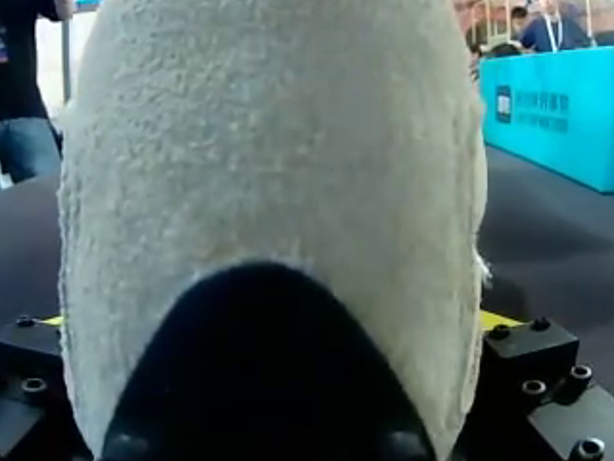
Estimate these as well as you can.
Operator: Compute the depth of the point at (31,262) in camera coordinates. In cm, please.
Robot: 21.4
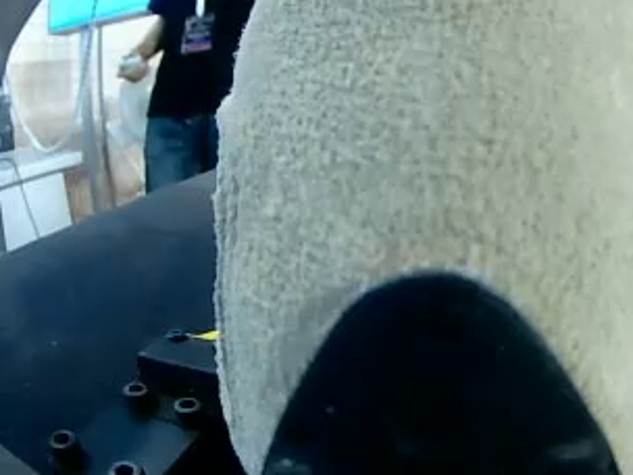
Operator: Compute the depth of the point at (125,351) in camera coordinates. In cm, please.
Robot: 18.1
